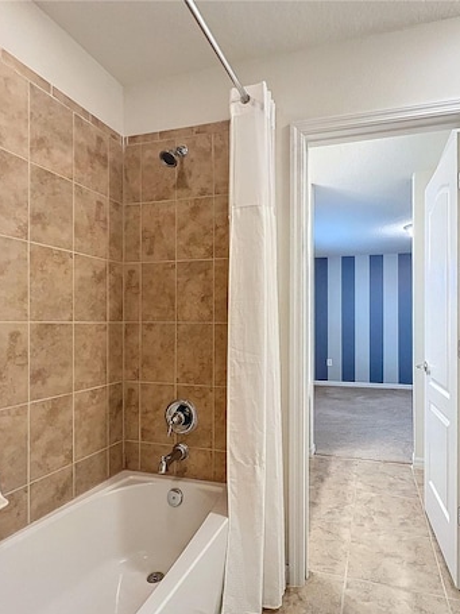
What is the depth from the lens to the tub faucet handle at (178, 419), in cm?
172.0
